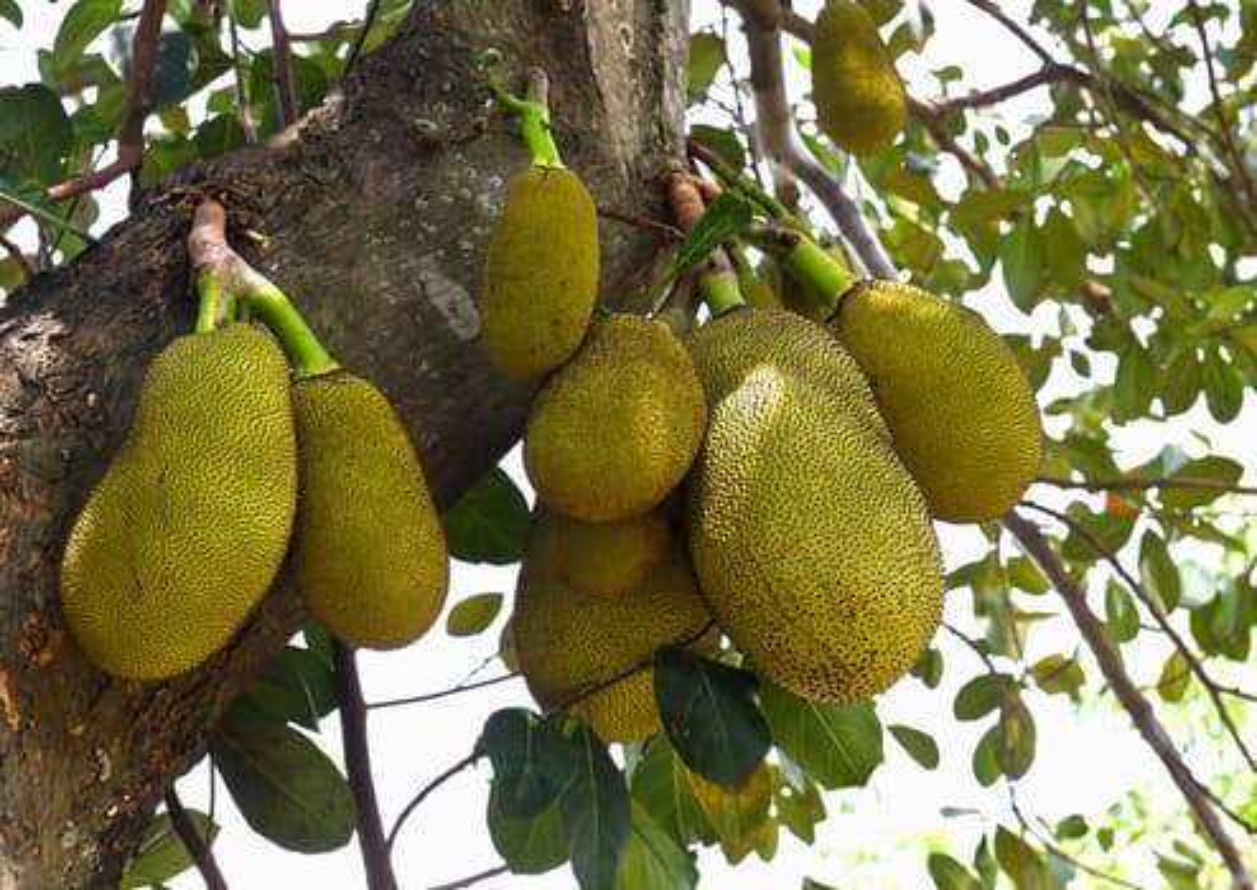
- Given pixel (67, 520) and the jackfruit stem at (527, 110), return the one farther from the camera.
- The jackfruit stem at (527, 110).
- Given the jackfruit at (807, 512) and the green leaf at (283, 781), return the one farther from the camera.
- The green leaf.
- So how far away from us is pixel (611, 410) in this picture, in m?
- It's roughly 1.77 m from the lens.
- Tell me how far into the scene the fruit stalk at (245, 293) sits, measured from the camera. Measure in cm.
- Looks like 180 cm.
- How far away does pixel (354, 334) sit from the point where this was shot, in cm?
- The camera is 187 cm from pixel (354, 334).
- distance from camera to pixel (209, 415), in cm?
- It's roughly 167 cm from the lens.
